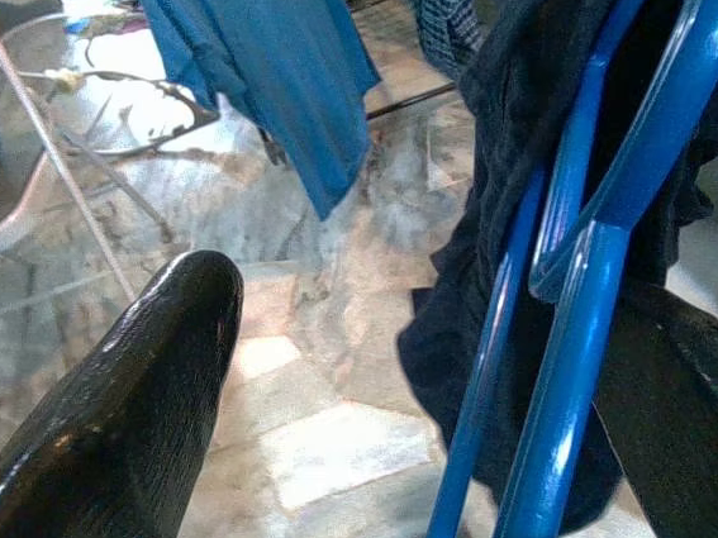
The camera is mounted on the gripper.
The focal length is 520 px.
Prompt: Pick the farther one: pixel (574, 434) or pixel (353, 220).
Response: Pixel (353, 220)

Prompt: Pick the farther one: pixel (84, 374) or pixel (117, 272).
Response: Pixel (117, 272)

Prompt: Pick the farther one: pixel (190, 68) or pixel (163, 351).
Response: Pixel (190, 68)

Prompt: What's the distance to pixel (646, 301) from the camera position? Round it.
Response: 0.08 m

